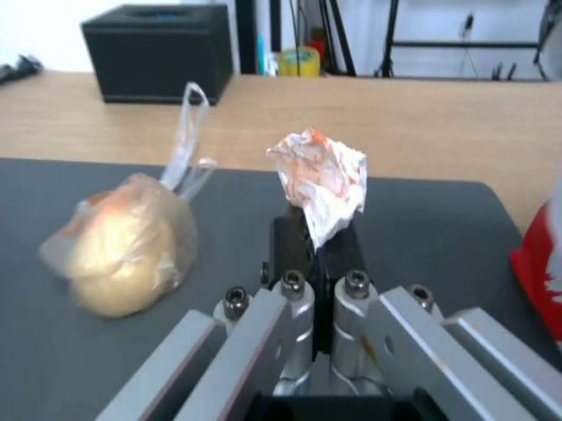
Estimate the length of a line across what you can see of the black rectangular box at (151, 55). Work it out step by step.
Real size ≈ 22.1 cm
Edge pixels: (89, 56), (231, 54)
Apparent size = √((231 − 89)² + (56 − 54)²) = 142 px
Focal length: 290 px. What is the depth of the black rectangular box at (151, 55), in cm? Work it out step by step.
Distance from the camera = focal length × real size / apparent size = 290 × 22.1 / 142 = 45.1 cm
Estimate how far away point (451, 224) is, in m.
0.27
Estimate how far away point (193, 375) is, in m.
0.07
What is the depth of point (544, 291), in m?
0.19
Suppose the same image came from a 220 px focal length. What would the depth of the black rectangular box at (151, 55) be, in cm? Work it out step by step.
Distance from the camera = focal length × real size / apparent size = 220 × 22.1 / 142 = 34.2 cm
